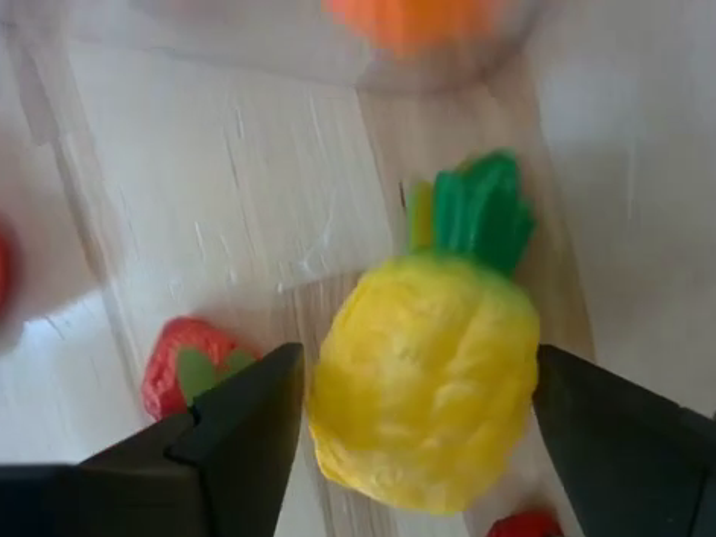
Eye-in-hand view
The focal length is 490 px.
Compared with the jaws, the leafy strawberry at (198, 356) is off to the left.
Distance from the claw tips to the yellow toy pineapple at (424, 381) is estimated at 0.6 in.
